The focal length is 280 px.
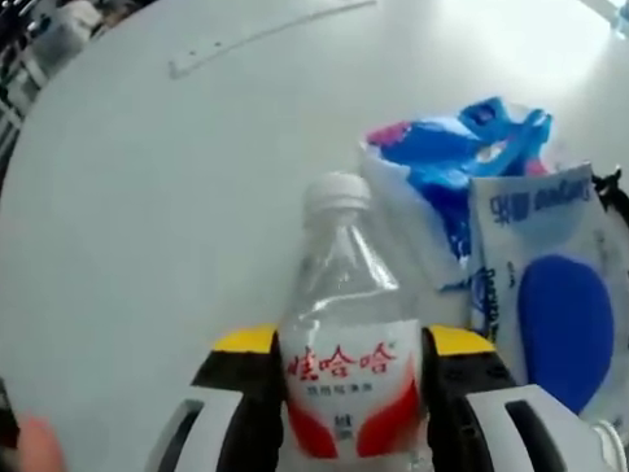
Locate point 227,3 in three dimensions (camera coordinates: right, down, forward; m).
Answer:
(-0.172, -0.395, 0.336)

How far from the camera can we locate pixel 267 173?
175 millimetres

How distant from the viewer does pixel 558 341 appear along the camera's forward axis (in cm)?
9.8

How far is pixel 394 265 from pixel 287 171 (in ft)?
0.29

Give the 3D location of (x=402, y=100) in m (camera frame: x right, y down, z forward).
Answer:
(0.068, -0.107, 0.190)

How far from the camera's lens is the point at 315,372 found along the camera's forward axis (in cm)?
8.4

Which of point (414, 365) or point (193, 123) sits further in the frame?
point (193, 123)

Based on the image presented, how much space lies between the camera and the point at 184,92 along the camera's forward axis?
227 mm

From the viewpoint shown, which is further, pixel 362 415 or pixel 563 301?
pixel 563 301

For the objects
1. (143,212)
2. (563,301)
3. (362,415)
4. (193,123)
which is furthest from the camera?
(193,123)

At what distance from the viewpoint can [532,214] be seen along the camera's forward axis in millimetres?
120

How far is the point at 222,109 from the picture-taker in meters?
0.21

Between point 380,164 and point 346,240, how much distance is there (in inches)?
1.86

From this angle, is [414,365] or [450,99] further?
[450,99]

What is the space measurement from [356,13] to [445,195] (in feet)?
0.97

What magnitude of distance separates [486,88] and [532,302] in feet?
0.65

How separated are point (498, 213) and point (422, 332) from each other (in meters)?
0.08

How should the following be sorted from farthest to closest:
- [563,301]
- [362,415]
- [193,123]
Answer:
[193,123], [563,301], [362,415]

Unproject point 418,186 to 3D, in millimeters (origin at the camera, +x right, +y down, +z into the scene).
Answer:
(49, -24, 123)

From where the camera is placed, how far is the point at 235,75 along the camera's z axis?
0.740ft

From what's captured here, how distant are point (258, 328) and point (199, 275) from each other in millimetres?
67

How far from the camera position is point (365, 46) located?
0.23 m

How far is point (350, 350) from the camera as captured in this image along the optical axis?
0.273ft
